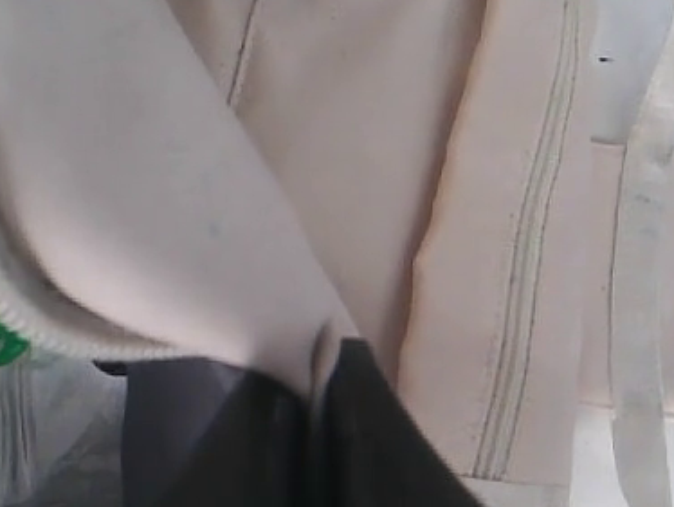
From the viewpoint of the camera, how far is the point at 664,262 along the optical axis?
35.6 cm

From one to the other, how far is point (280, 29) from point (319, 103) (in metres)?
0.027

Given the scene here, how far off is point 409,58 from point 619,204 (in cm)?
12.4

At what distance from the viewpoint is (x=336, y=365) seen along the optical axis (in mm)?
108

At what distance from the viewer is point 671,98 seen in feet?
1.159

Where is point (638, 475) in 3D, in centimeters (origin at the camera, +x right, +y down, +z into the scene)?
(10.8, 7.9, 33.7)

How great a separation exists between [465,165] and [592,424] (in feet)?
0.397

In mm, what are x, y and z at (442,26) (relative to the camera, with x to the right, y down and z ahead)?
(34, -72, 278)

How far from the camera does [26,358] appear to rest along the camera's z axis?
0.832ft

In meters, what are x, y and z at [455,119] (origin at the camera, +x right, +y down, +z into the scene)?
(0.037, -0.042, 0.276)

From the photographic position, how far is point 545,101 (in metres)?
0.286

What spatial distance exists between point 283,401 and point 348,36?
19.4 centimetres

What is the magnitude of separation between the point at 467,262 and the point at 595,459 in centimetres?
11.0

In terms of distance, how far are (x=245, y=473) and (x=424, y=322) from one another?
0.186 meters

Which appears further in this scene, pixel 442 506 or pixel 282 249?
pixel 282 249

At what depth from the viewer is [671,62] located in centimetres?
34.6

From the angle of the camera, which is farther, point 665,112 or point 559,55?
point 665,112

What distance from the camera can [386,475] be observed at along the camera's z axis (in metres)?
0.085

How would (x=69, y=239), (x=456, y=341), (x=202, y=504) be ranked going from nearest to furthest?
(x=202, y=504) → (x=69, y=239) → (x=456, y=341)

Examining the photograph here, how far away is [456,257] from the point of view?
27.2 cm

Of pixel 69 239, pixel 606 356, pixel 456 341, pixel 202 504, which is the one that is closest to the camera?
pixel 202 504

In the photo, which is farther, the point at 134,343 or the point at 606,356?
the point at 606,356

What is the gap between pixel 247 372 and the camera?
10.5cm
